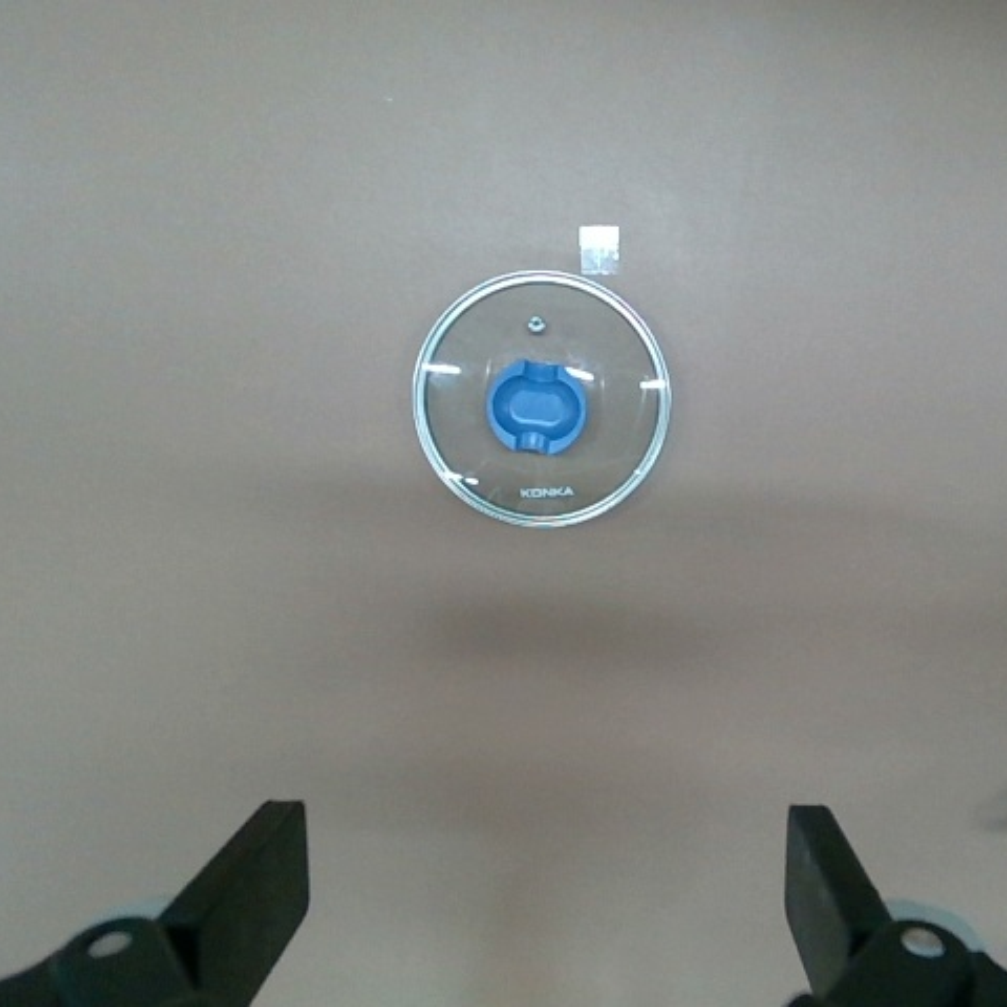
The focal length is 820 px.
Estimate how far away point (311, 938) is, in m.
0.631
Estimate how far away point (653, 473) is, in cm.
56.3
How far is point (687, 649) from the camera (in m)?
0.590
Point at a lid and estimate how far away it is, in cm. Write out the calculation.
Position in the image: (542, 405)
Edge pixels: (414, 398), (670, 398)
Span in the image = 670 - 414 = 256 px
True span ≈ 17.2 cm
Distance from the camera = focal length * true span / span in the image = 820 * 17.2 / 256 = 55.1 cm
